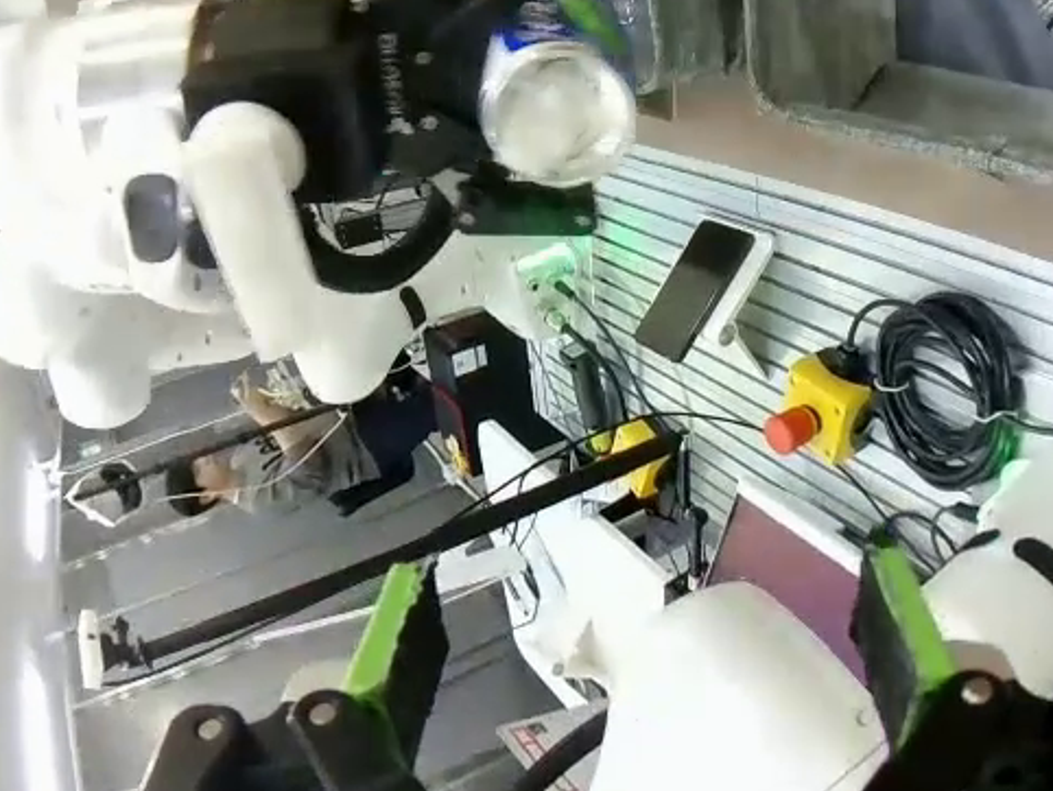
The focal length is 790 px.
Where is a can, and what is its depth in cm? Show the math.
Location: (555, 103)
Opposite edges: (491, 41), (609, 171)
Span in pixels = √((609 − 491)² + (171 − 41)²) = 176 px
Actual span ≈ 6.0 cm
Depth = focal length × actual span ÷ span in pixels = 790 × 6.0 ÷ 176 = 26.9 cm
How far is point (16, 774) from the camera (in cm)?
187.8
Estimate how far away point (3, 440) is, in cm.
324.0
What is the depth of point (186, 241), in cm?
23.3
